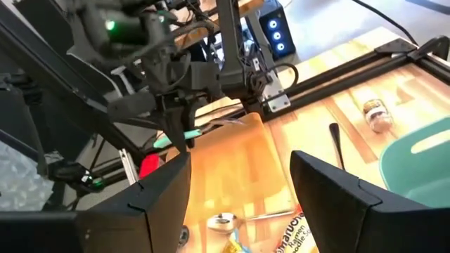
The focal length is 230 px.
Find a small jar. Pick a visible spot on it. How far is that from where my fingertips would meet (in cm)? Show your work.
Where the fingertips would meet: pixel (246, 163), depth ≈ 10.9 cm
Small jar: pixel (378, 119), depth ≈ 42.1 cm
Forward = object depth - fingertip depth = 42.1 - 10.9 = 31.2 cm
Right of the fingertips ≈ 27.6 cm
Down from the fingertips ≈ -2.9 cm
Distance = √(forward² + right² + down²) = √(31.2² + 27.6² + (-2.9)²) = 41.8 cm
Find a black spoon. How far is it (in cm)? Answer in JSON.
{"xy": [333, 126], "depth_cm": 49.3}
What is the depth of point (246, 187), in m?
0.488
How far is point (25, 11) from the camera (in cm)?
265.1
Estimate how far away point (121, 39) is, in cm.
27.2
